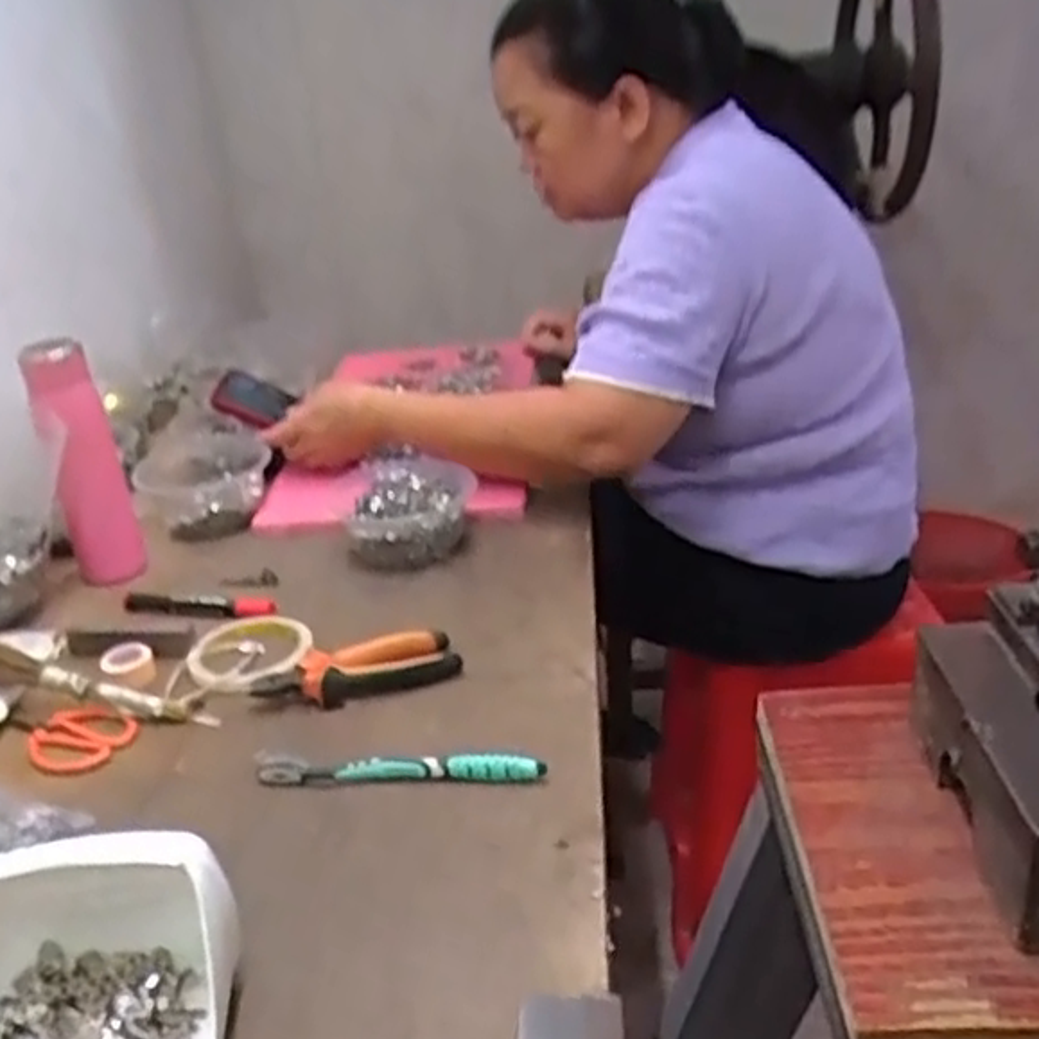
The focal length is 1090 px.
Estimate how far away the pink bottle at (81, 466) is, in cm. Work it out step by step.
Edge pixels: (47, 340), (117, 584)
True span ≈ 22.6 cm
Apparent span = √((117 - 47)² + (584 - 340)²) = 254 px
Depth = focal length × true span / apparent span = 1090 × 22.6 / 254 = 97.0 cm
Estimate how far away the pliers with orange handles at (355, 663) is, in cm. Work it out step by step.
Edge pixels: (250, 694), (454, 651)
True span ≈ 15.4 cm
Apparent span = √((454 - 250)² + (694 - 651)²) = 208 px
Depth = focal length × true span / apparent span = 1090 × 15.4 / 208 = 80.7 cm
